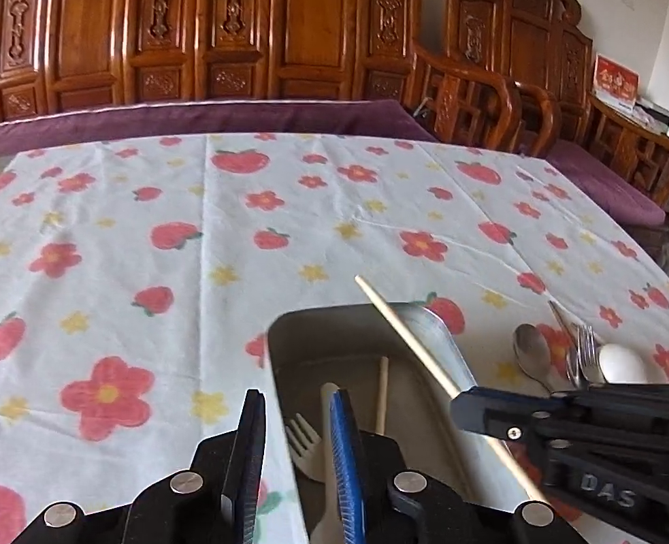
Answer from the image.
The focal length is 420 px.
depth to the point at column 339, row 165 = 58 centimetres
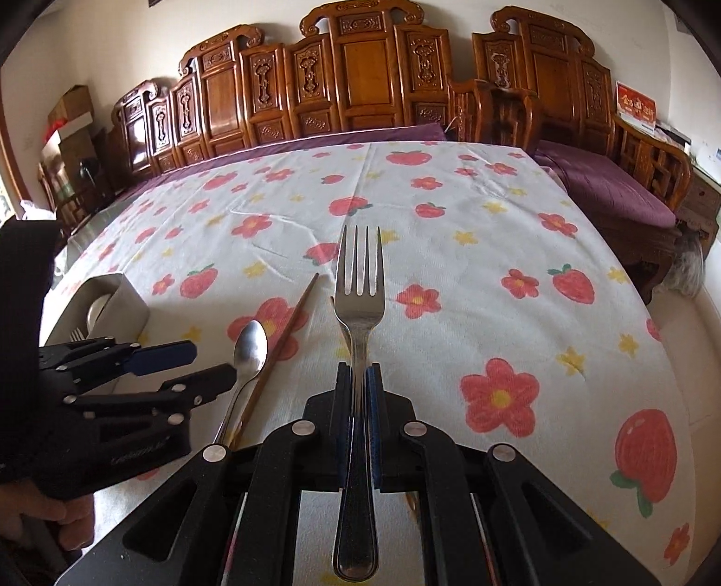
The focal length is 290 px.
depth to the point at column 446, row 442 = 7 centimetres
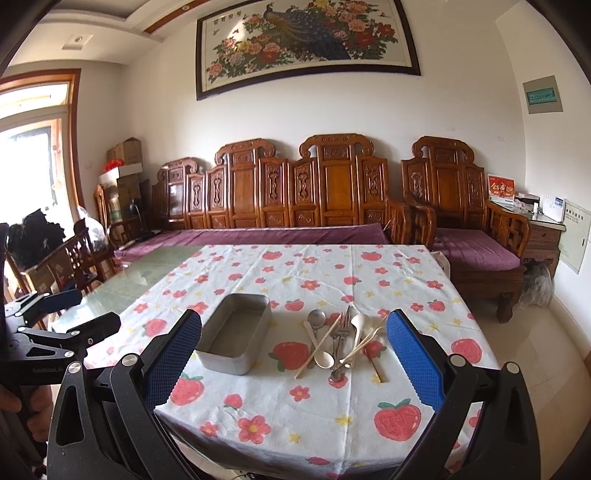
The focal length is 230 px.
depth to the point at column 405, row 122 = 130 centimetres
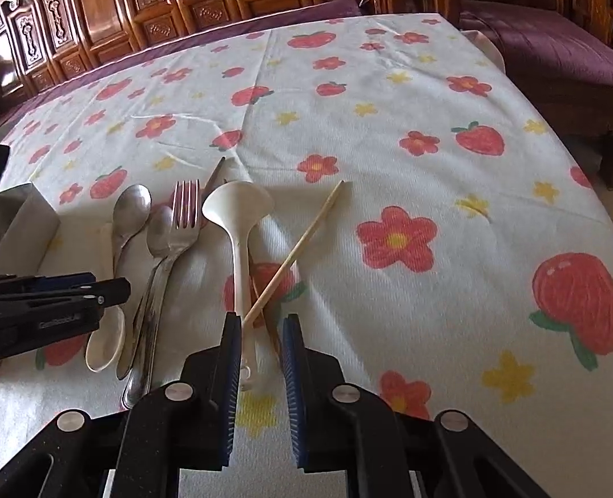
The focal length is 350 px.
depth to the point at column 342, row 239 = 24 centimetres
